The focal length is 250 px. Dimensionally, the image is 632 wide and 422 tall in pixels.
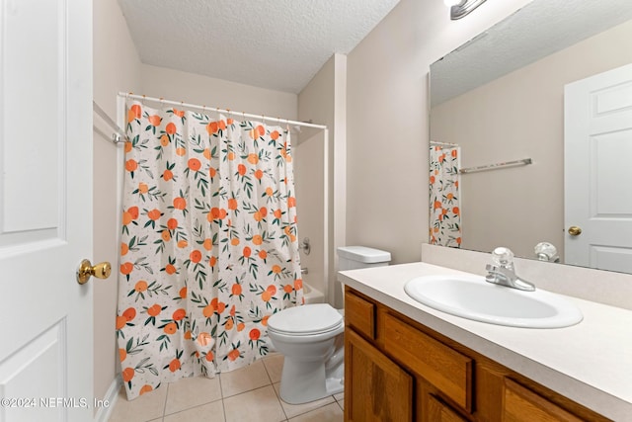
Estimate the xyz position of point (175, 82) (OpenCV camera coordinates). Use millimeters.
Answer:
(-1346, -1228, 2402)

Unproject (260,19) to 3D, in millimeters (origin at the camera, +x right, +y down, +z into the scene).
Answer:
(-388, -1332, 1746)

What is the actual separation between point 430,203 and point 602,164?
0.66m

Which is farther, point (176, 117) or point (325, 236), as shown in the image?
point (325, 236)

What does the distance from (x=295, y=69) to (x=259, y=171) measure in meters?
1.17

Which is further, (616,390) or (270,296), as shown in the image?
(270,296)

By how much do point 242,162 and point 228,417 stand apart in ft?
5.10

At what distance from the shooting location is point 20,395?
0.44m

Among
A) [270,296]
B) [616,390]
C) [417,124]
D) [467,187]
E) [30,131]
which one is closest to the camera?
[616,390]

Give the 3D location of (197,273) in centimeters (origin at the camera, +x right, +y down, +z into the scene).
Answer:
(-80, 42, 171)

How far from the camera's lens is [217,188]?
1784mm

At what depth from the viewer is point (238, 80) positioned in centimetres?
259

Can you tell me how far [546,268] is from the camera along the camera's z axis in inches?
36.0

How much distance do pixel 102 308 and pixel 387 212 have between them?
1.72 metres

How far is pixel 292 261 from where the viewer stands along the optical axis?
203cm

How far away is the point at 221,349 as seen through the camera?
68.1 inches

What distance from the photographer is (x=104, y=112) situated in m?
1.25

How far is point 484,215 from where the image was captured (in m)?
1.15

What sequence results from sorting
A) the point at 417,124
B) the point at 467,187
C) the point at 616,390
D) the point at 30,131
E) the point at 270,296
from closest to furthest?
the point at 616,390 < the point at 30,131 < the point at 467,187 < the point at 417,124 < the point at 270,296

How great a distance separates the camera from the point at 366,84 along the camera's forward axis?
1.90m

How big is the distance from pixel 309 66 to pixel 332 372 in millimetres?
2502

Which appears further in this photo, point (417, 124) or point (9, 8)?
point (417, 124)

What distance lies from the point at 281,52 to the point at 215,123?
2.94ft
